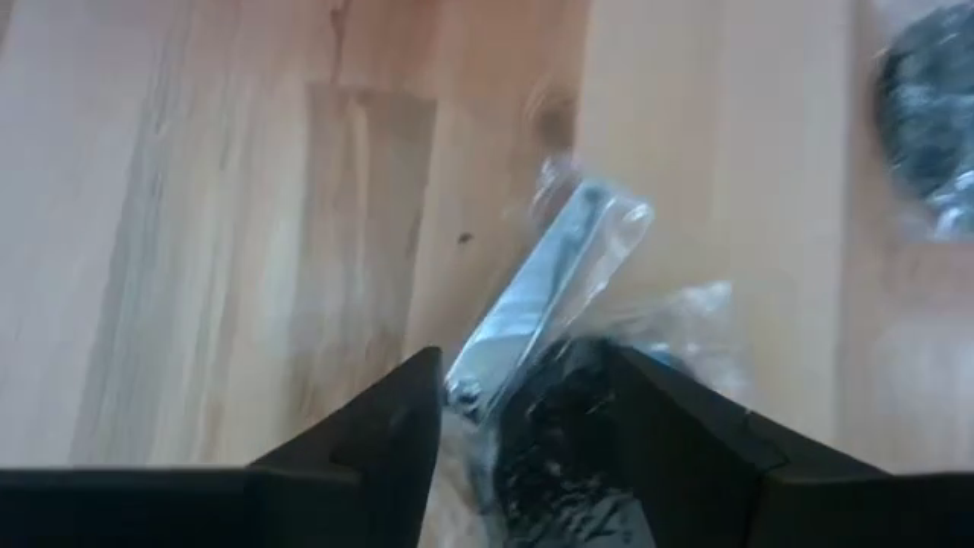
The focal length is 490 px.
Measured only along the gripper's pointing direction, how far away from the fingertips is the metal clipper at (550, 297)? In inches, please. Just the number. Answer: 1.2
